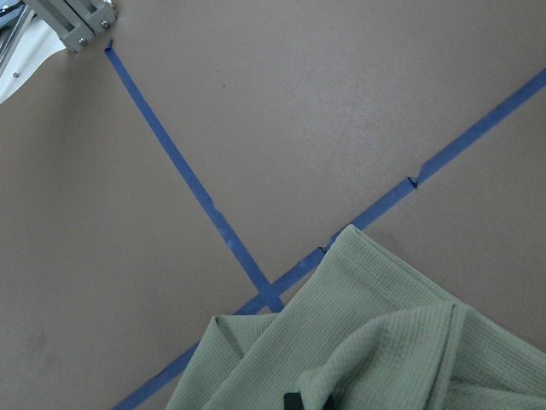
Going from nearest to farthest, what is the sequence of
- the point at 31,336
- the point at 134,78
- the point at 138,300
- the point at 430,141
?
the point at 430,141, the point at 138,300, the point at 31,336, the point at 134,78

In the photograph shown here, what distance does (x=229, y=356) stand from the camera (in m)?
0.257

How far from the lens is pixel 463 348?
0.209m

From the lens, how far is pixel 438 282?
0.238 metres

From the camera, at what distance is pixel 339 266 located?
10.00 inches

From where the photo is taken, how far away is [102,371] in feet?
0.946

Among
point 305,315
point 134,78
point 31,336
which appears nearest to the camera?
point 305,315

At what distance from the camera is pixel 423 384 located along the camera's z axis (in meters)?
0.201

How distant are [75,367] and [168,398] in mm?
89

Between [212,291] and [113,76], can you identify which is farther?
[113,76]

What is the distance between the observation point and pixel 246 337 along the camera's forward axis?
0.853ft

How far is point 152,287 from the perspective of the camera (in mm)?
305

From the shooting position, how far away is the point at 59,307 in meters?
0.328

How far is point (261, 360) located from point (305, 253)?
75 millimetres

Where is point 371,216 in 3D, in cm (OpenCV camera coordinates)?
(6.6, 0.9, 26.9)

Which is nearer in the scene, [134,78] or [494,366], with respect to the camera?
[494,366]

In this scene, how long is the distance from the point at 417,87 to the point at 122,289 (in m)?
0.278

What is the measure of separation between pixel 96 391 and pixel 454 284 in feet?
0.838

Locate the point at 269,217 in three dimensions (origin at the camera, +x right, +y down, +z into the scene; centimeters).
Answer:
(-0.4, 1.0, 29.4)

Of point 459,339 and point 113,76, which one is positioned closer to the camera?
point 459,339

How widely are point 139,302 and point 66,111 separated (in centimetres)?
25.2

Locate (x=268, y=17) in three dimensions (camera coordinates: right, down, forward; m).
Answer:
(-0.006, -0.182, 0.385)

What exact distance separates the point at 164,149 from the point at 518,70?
0.289m
